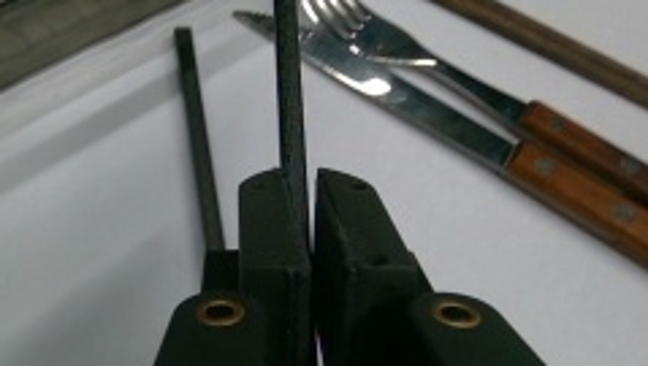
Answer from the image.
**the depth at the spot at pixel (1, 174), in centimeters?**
about 15.8 cm

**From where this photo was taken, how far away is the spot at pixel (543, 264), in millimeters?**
about 191 mm

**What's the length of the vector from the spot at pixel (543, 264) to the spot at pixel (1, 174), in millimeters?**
about 164 mm

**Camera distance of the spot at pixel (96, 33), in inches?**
about 7.3 in

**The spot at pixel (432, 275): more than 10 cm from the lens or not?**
yes

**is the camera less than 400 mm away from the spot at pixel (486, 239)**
yes

